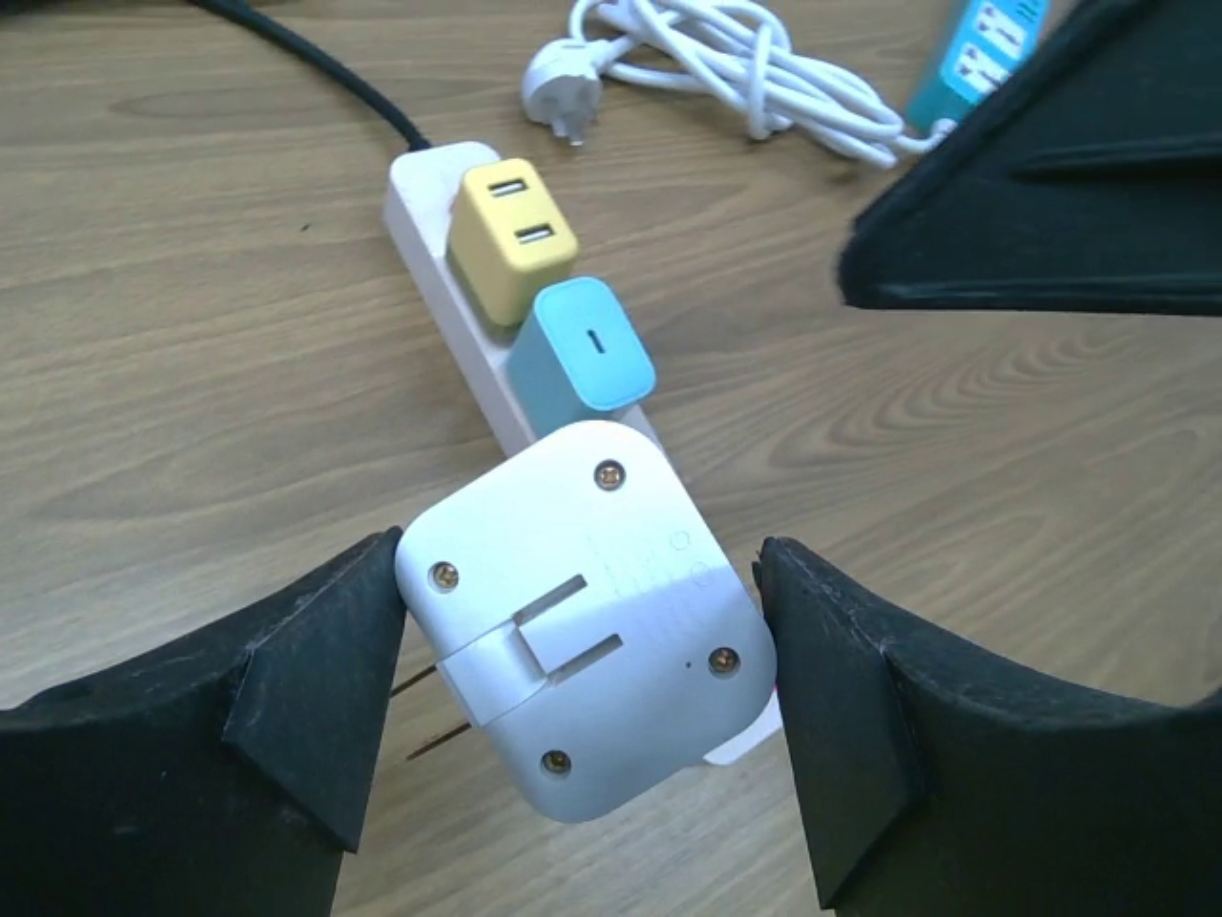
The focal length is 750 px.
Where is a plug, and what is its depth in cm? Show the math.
Position in the image: (562, 86)
Opposite edges: (555, 134), (568, 39)
Apparent size = sqrt((568 - 555)^2 + (134 - 39)^2) = 96 px
Physical size ≈ 4.4 cm
Depth = focal length * physical size / apparent size = 750 * 4.4 / 96 = 34.4 cm
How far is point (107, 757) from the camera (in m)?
0.06
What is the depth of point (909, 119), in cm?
44.1
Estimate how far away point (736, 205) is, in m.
0.37
